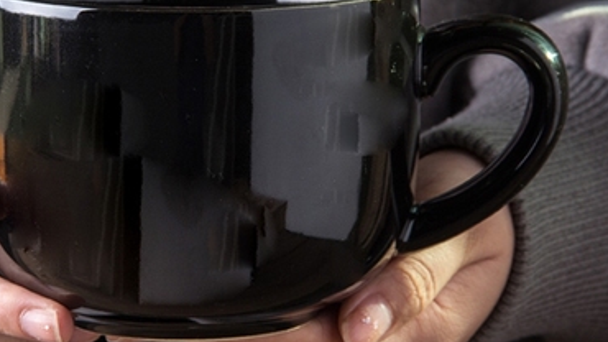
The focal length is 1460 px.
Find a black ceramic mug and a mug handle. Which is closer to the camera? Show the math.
Black ceramic mug: at (217, 132), depth: about 39.3 cm
Mug handle: at (523, 140), depth: about 44.1 cm
Depths: 39.3 < 44.1
Answer: black ceramic mug
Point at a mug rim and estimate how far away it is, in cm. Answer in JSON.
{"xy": [73, 5], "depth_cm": 39.2}
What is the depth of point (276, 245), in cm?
40.7
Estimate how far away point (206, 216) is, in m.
0.399
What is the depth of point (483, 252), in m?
0.514
